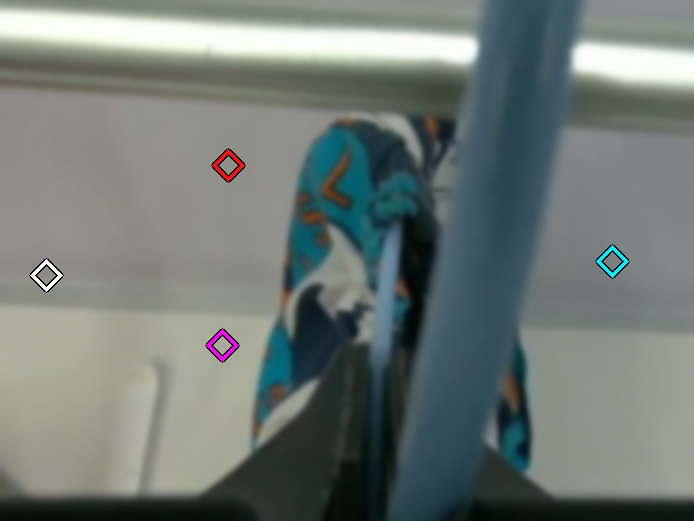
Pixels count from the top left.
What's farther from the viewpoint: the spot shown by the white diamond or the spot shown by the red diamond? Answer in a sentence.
Checking the spot shown by the white diamond against the spot shown by the red diamond, the farther from the camera turns out to be the spot shown by the white diamond.
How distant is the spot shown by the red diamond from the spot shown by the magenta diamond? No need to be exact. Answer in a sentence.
The Euclidean distance from the spot shown by the magenta diamond to the spot shown by the red diamond measures 7 inches.
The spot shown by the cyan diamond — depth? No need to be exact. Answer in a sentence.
The spot shown by the cyan diamond sits 25 inches from the camera.
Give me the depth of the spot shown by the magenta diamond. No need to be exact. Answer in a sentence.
The spot shown by the magenta diamond is at a depth of 27 inches.
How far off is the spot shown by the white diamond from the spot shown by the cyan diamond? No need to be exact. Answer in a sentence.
The distance of the spot shown by the cyan diamond from the spot shown by the white diamond is about 20 inches.
